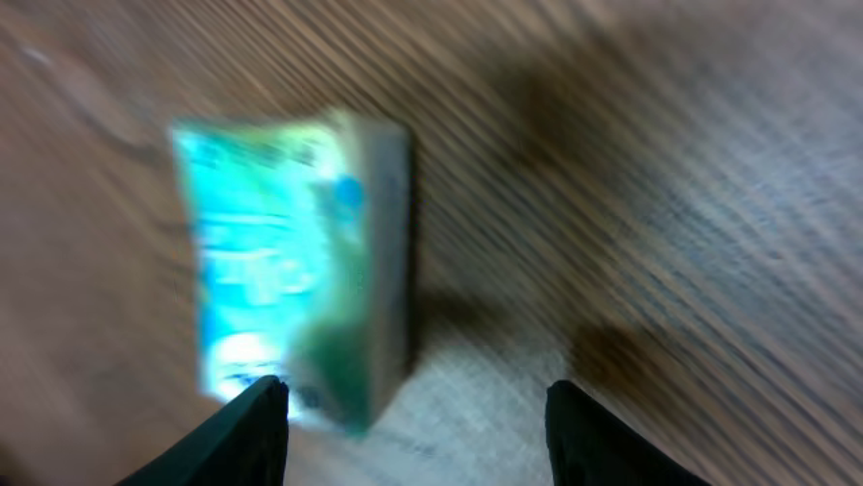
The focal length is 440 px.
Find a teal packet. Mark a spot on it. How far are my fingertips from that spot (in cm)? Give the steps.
Where the fingertips would meet: pixel (426, 402), depth ≈ 9.5 cm
Teal packet: pixel (294, 184), depth ≈ 9.1 cm
Ahead = object depth - fingertip depth = 9.1 - 9.5 = -0.4 cm
Right of the fingertips ≈ -2.8 cm
Down from the fingertips ≈ -4.7 cm
Straight-line distance = √(ahead² + right² + down²) = √((-0.4)² + (-2.8)² + (-4.7)²) = 5.5 cm
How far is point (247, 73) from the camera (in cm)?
13.0
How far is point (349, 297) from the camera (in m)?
0.09
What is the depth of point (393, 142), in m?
0.11
